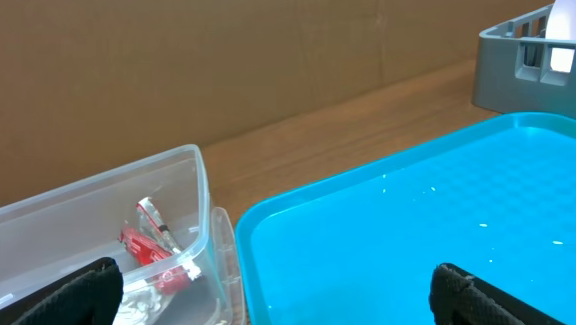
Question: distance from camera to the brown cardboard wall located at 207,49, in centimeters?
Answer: The camera is 54.0 centimeters from the brown cardboard wall located at 207,49.

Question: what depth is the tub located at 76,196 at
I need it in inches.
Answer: Looks like 13.7 inches.

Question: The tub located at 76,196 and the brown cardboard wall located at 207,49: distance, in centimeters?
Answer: Just about 31.3 centimeters.

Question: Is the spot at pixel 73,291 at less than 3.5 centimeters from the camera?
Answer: Nope.

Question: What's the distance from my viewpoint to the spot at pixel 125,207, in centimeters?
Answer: The spot at pixel 125,207 sits about 37.2 centimeters away.

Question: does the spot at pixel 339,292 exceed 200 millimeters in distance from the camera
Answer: Yep.

